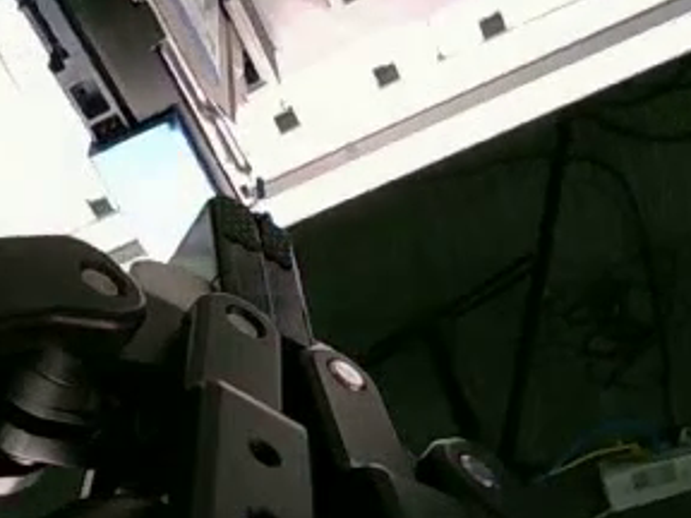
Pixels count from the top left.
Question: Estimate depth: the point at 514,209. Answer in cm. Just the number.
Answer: 136.3

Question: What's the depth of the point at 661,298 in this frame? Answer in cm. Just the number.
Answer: 147.7

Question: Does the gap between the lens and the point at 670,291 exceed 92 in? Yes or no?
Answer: no

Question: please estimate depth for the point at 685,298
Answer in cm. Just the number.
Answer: 148.4

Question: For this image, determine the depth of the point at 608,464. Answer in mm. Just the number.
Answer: 1614

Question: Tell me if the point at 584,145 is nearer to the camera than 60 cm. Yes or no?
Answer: no

